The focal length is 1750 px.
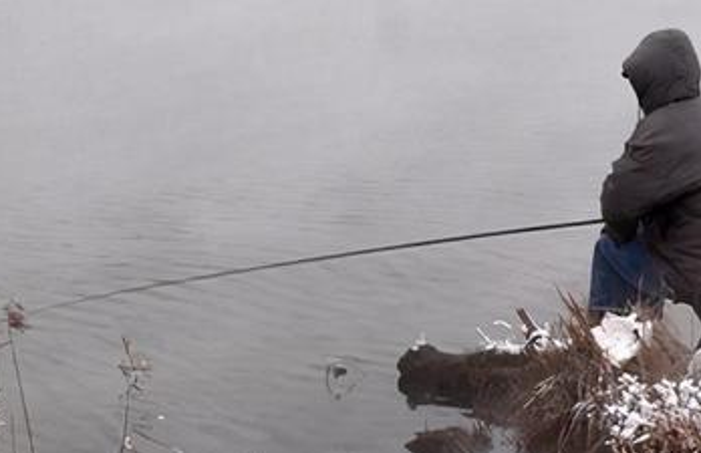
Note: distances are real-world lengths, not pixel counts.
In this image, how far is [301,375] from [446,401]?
1.30 meters

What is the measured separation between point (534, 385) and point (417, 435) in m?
0.65

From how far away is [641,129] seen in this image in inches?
262

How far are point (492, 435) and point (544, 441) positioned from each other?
37 cm

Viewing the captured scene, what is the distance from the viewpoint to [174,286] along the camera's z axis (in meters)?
10.8

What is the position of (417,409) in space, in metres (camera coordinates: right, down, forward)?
(0.29, 0.79, 7.53)

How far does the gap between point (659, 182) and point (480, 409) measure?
4.08ft

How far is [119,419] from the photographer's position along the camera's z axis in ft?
25.9

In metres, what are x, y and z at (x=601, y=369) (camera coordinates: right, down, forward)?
(0.91, 0.52, 6.32)

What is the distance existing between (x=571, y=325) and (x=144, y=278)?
5.55 meters

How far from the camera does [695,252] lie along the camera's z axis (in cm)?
665

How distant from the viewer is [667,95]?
22.0ft

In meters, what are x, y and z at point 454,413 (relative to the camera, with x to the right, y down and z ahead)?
(0.43, 0.78, 7.29)

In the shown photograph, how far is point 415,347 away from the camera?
25.9ft

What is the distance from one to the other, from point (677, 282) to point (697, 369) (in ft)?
2.45

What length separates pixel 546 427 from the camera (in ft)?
21.5

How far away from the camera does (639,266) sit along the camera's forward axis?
6805 millimetres

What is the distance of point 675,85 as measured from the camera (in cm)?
669
